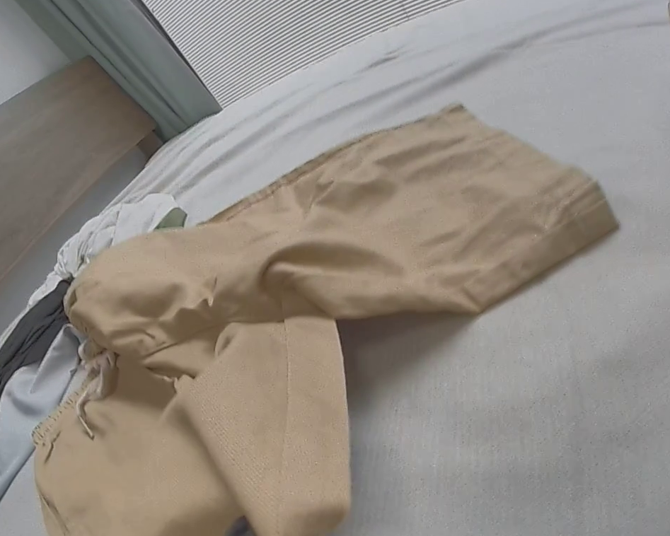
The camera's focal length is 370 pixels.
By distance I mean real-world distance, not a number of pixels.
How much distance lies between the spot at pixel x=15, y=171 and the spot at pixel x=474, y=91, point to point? ~112.7 centimeters.
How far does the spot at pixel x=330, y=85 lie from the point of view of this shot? ~63.9 centimeters.
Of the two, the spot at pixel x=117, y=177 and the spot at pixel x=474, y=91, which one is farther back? The spot at pixel x=117, y=177.
